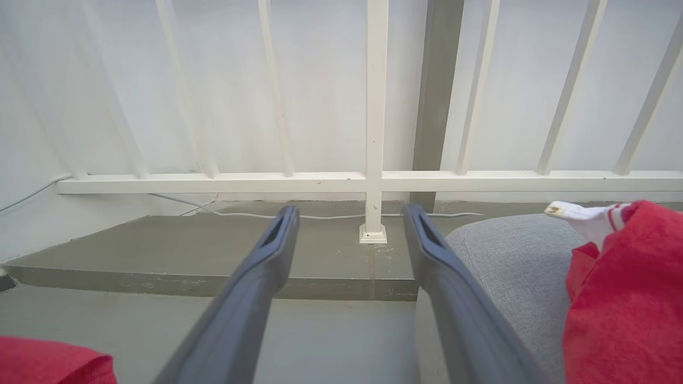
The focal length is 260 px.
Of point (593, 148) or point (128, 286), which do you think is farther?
point (593, 148)

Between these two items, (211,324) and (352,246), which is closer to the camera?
(211,324)

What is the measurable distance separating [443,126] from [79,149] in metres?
1.008

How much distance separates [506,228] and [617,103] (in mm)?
823

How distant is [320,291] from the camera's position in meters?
0.614

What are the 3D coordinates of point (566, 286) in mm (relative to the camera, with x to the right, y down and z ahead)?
(197, 82, 220)

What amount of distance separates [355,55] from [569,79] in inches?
19.67

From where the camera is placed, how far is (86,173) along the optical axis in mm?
692

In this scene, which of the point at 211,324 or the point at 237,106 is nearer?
the point at 211,324

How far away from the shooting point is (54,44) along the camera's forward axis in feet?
1.899

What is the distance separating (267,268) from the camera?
8.1 centimetres

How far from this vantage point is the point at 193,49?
29.05 inches

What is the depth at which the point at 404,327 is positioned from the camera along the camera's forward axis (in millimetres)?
559

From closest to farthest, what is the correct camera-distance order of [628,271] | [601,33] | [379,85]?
[628,271] → [379,85] → [601,33]

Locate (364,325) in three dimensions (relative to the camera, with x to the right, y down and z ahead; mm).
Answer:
(52, 292, 569)

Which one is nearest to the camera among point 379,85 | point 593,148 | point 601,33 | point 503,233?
point 503,233

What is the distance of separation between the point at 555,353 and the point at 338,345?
0.430m

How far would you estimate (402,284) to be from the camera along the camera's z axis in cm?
58.9

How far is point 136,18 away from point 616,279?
1.058 m

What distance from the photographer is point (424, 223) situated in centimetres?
9.8

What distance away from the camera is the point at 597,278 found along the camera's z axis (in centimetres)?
15.3

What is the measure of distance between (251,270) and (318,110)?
2.577ft

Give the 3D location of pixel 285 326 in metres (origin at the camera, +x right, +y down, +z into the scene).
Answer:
(-0.121, 0.298, 0.573)
